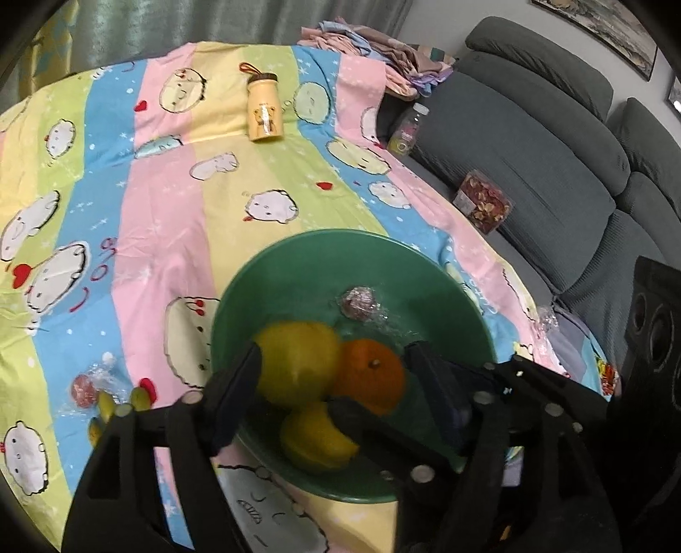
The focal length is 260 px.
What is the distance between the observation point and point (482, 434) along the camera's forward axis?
54 millimetres

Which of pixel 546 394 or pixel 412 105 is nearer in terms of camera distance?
pixel 546 394

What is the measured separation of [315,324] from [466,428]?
0.125 metres

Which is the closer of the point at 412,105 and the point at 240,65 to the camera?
the point at 240,65

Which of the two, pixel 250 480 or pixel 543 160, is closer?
pixel 250 480

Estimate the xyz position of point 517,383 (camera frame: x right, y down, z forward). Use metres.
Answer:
(0.090, 0.054, 0.104)

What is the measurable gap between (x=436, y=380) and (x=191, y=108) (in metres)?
0.554

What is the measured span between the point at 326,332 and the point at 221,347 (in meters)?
0.070

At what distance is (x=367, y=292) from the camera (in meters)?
0.247

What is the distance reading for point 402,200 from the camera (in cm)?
46.5

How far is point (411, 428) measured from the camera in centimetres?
19.0

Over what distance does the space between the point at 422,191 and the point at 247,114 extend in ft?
1.353

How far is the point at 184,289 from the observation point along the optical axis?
0.201 m

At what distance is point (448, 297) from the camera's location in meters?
0.226

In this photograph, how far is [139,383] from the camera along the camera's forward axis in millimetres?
156

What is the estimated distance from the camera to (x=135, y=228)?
0.766 feet

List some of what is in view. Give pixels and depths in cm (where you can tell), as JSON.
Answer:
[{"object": "yellow fruit", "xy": [315, 438], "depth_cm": 13.5}, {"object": "box", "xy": [483, 204], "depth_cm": 50.2}, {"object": "yellow pear", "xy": [298, 362], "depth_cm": 15.3}, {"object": "grey sofa", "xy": [532, 149], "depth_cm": 48.7}, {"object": "wrapped red candy", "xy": [83, 389]}, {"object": "green bowl", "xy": [298, 251], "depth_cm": 21.0}]

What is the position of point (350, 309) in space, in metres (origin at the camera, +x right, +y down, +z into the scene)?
(0.008, 0.029, 0.248)
